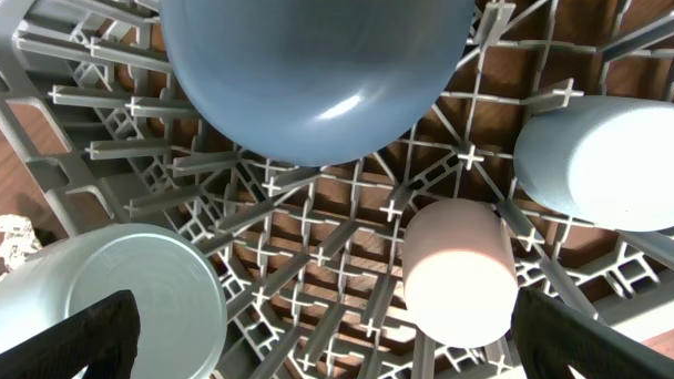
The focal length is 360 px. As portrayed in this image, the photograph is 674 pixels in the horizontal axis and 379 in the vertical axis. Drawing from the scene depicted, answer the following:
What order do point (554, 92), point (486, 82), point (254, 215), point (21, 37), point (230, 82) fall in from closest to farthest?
point (554, 92) → point (230, 82) → point (486, 82) → point (254, 215) → point (21, 37)

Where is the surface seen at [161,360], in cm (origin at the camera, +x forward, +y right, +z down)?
(17.2, -8.6, 8.3)

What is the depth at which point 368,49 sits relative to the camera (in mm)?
179

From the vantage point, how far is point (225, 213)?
1.076 feet

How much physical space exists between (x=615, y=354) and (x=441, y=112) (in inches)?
8.62

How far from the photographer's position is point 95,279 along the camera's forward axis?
0.168 meters

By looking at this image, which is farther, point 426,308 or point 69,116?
point 69,116

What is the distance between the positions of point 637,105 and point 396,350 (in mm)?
251

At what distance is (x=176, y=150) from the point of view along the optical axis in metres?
0.335

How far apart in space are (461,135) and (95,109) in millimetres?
346

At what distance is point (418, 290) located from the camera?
190mm

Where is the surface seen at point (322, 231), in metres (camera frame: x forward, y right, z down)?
(0.315, -0.013, 0.036)

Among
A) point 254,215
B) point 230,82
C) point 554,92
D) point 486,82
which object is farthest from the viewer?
point 254,215

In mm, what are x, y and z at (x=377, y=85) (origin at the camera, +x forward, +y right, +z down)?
(184, 21, -53)

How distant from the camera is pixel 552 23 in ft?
0.767

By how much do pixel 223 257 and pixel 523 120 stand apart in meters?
0.275

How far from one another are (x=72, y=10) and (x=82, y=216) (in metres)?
0.200

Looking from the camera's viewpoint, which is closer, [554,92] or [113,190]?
[554,92]

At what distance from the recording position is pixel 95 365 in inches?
3.11

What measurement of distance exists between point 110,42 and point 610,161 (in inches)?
12.44

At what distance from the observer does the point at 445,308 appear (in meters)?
0.185

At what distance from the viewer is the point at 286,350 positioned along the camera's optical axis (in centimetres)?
29.7

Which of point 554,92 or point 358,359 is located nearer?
point 554,92
